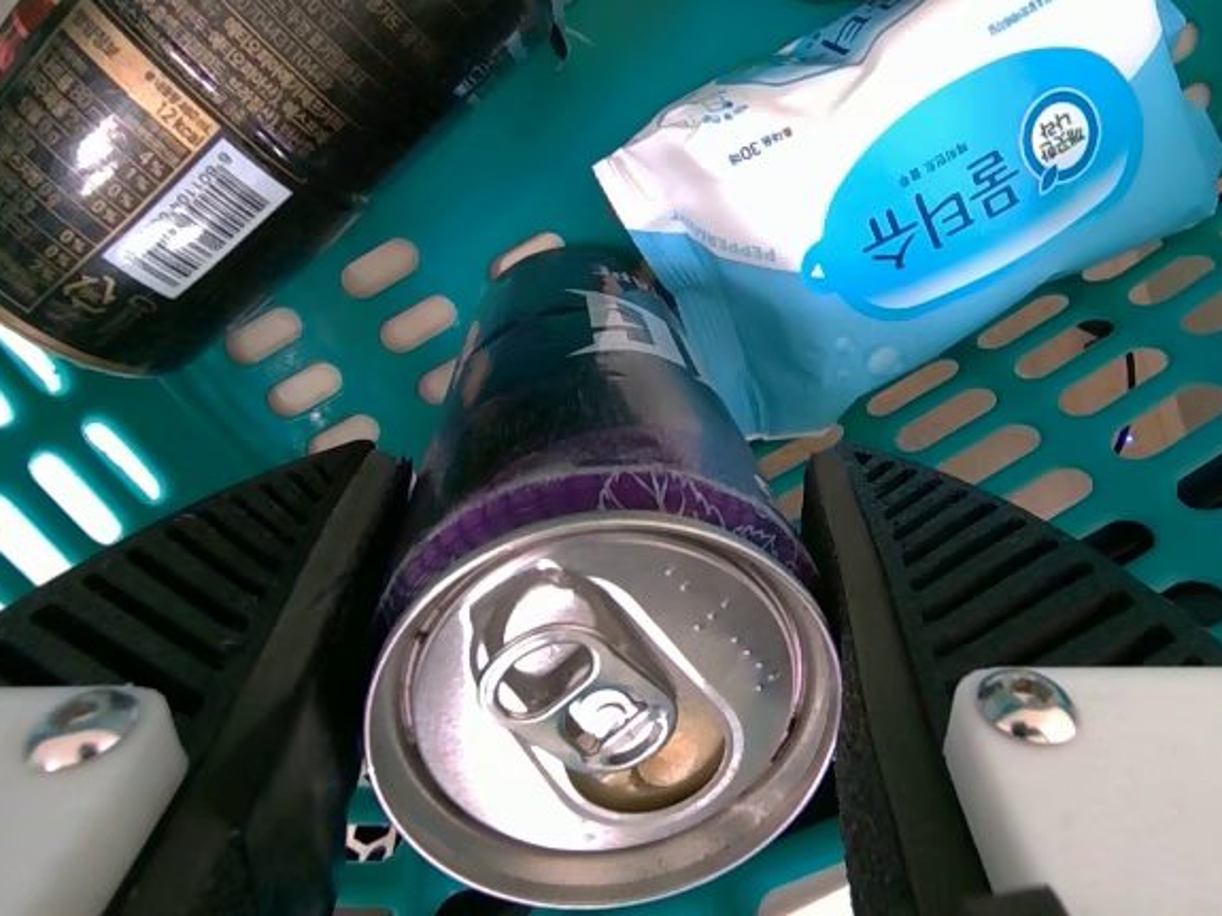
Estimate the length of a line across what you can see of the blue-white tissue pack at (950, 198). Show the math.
True size ≈ 7.8 cm
Endpoints: (848, 13), (1010, 307)
Size in pixels = sqrt((1010 - 848)^2 + (307 - 13)^2) = 336 px
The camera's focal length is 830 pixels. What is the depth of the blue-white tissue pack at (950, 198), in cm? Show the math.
Distance = focal length * true size / size in pixels = 830 * 7.8 / 336 = 19.3 cm
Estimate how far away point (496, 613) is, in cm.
9.0
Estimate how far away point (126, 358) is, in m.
0.165
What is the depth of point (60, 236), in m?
0.147
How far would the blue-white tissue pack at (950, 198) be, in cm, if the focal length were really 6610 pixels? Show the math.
Distance = focal length * true size / size in pixels = 6610 * 7.8 / 336 = 153.4 cm
